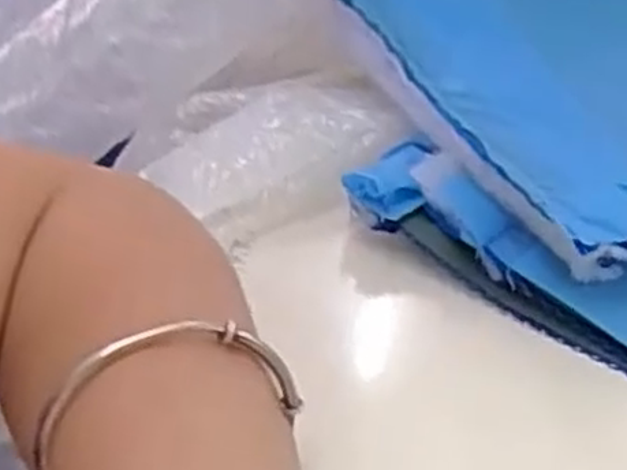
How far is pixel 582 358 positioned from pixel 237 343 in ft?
0.472

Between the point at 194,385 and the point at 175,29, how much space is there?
0.832 ft

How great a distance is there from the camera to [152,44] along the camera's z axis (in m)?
0.473

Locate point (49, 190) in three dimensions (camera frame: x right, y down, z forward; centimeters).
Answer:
(-7.1, -1.1, 30.1)

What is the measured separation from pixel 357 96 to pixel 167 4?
0.096 meters

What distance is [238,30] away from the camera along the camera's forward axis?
0.466 metres

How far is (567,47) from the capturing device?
0.452 meters

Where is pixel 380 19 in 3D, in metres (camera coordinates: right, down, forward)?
(0.035, -0.101, 0.456)

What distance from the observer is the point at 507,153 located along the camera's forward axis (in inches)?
14.85

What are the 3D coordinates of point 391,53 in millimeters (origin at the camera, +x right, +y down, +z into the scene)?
(39, -83, 440)

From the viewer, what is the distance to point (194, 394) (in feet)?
0.820

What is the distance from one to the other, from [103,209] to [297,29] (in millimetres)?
193

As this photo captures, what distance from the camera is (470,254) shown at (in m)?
0.373

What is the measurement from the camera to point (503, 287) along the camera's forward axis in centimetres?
36.4

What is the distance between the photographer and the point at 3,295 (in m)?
0.290

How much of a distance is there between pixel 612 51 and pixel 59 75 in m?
0.265

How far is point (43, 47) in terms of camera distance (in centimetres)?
49.3
